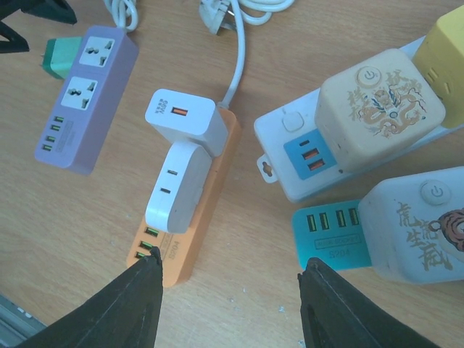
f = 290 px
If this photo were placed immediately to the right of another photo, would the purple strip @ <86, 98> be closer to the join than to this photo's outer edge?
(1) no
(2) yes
2
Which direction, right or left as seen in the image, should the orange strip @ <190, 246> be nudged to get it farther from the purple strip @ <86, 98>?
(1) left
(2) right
2
